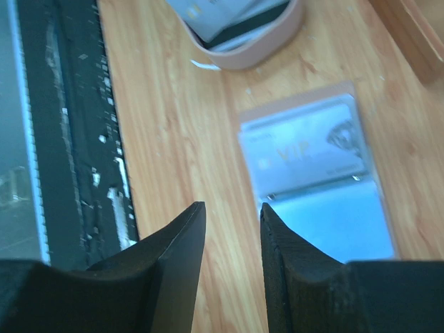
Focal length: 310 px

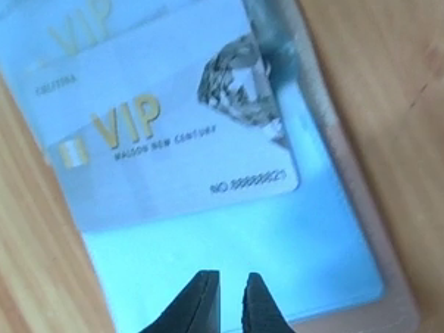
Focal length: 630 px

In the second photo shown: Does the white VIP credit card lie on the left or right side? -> left
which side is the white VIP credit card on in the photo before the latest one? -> right
